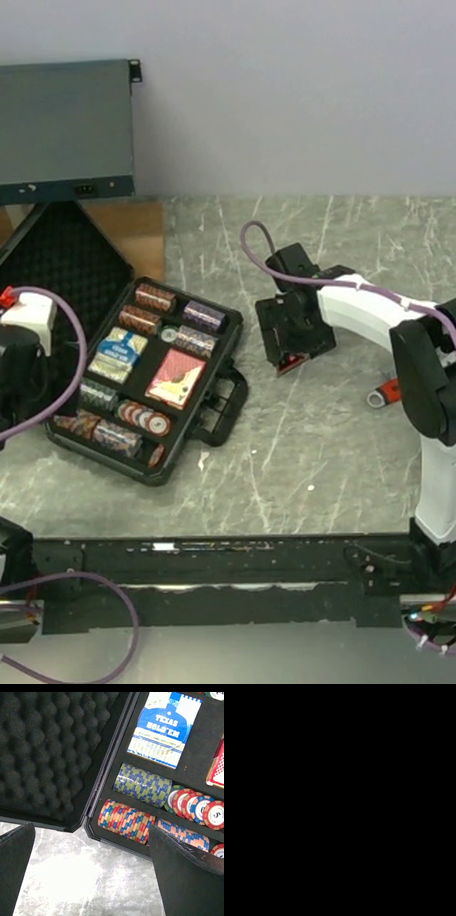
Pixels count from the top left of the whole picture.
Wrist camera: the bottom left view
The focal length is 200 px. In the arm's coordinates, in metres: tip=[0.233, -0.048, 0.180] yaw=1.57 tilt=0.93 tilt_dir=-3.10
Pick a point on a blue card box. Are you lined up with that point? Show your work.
Blue card box: at (165, 727)
Where the gripper would land, going straight down: (99, 822)
Error right in the image ≈ 0.082 m
Error up in the image ≈ 0.120 m
Image right, in the arm's axes = (cos(yaw), sin(yaw)) = (cos(1.57), sin(1.57)) = (0.001, 1.000)
Image up, in the arm's axes = (-sin(yaw), cos(yaw)) = (-1.000, 0.001)
Move = error right × image right + error up × image up = 0.082 × (0.001, 1.000) + 0.120 × (-1.000, 0.001) = (-0.120, 0.082) m
Goal = tip + move = (0.233, -0.048) + (-0.120, 0.082) = (0.113, 0.034) m
Distance to move = √((-0.120)² + 0.082²) = 0.145 m
Lined up (within 0.02 m)? 0.145 ≥ 0.02, so no
